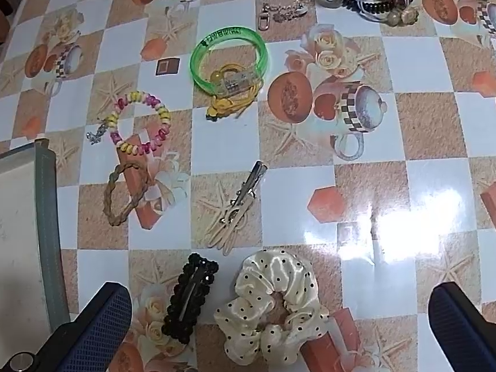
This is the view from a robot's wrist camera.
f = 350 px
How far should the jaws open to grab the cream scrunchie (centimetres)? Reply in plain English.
Around 8.0 centimetres, I'd say.
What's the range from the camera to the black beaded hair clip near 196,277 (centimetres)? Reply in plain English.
Estimated at 29.0 centimetres.
